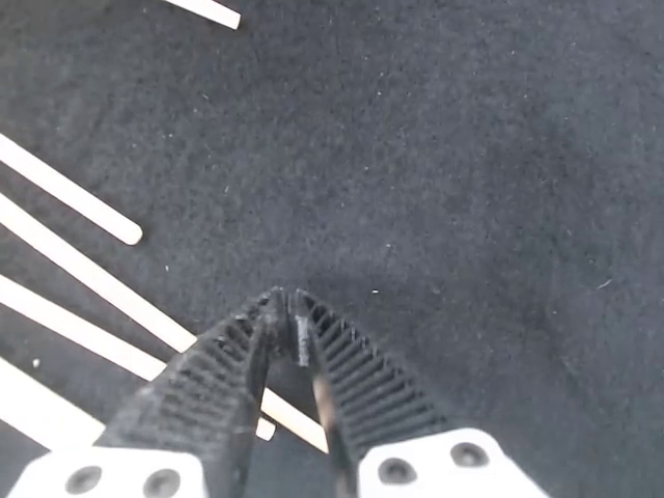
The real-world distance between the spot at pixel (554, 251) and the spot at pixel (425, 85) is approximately 8cm.
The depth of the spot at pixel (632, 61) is 18cm.
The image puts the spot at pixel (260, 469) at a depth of 15cm.
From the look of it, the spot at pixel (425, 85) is 17cm from the camera.
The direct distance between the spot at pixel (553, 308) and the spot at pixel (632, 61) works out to 10cm.
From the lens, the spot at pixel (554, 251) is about 17cm away.
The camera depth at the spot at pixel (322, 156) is 16cm.
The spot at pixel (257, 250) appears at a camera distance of 15cm.
